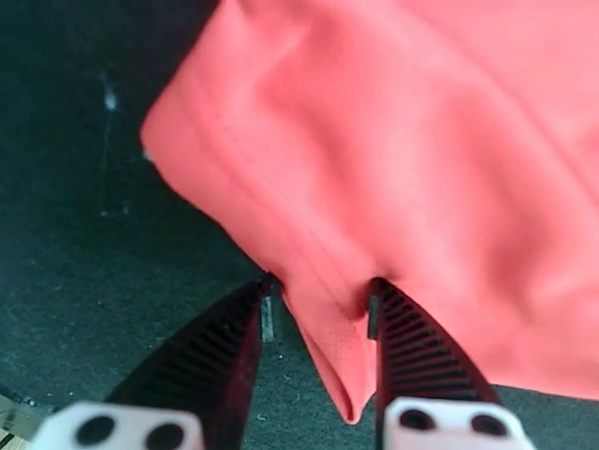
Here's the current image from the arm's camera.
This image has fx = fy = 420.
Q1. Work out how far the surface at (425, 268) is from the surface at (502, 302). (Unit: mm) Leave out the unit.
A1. 24

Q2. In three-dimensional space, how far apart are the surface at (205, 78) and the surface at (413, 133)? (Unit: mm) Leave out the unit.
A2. 48

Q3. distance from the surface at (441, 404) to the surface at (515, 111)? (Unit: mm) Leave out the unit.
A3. 62

